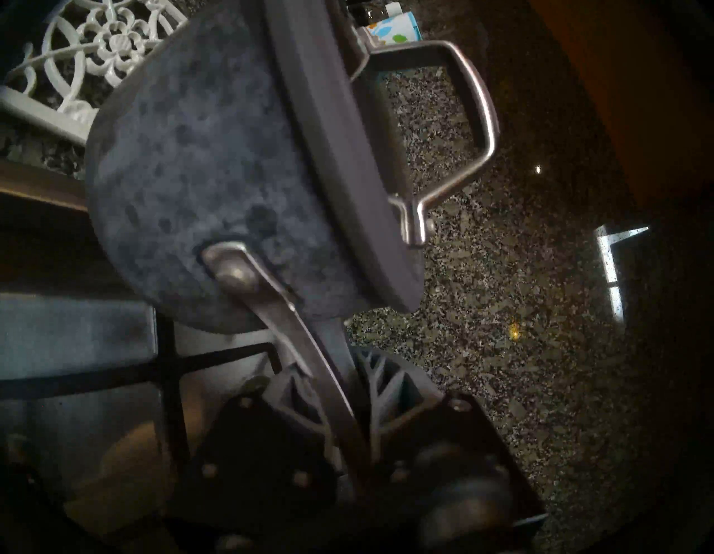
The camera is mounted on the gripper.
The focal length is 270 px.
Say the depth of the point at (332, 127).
5.2cm
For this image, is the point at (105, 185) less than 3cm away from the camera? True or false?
False
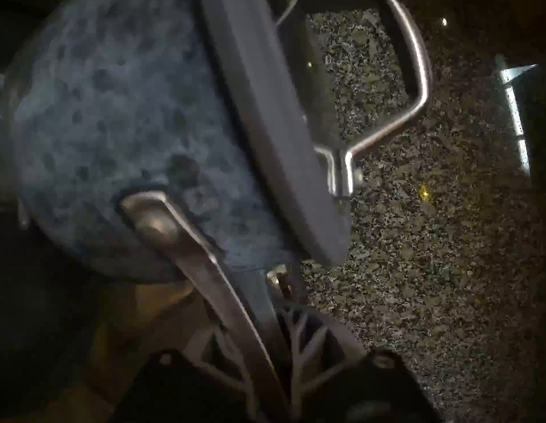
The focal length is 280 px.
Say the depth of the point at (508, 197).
38.1cm
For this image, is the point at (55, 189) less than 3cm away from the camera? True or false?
False
